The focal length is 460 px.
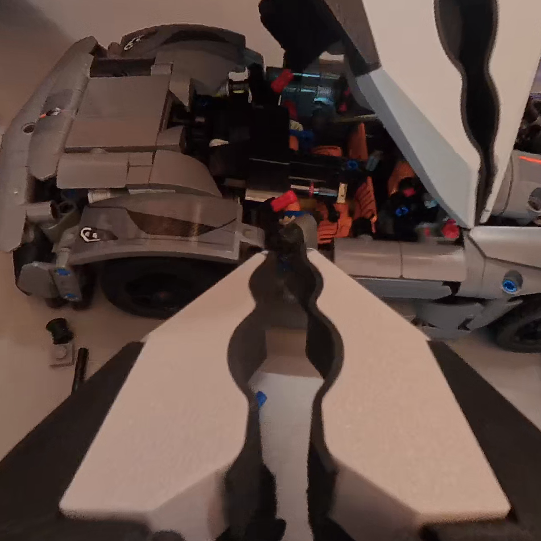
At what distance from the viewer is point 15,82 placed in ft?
0.814

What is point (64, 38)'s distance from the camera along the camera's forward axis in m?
0.272

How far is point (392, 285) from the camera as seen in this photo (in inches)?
6.45

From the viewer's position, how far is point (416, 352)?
0.296ft

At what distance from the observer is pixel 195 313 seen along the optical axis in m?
0.102

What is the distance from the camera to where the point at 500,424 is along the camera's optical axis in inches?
2.91

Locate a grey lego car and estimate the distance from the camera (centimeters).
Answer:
(155, 165), 16.1 centimeters

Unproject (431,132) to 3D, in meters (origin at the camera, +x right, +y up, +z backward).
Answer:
(0.048, 0.040, -0.137)

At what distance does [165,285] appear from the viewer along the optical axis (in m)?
0.167

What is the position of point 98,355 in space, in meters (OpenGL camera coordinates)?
(-0.066, -0.034, -0.177)

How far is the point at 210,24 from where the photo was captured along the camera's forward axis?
30.2cm
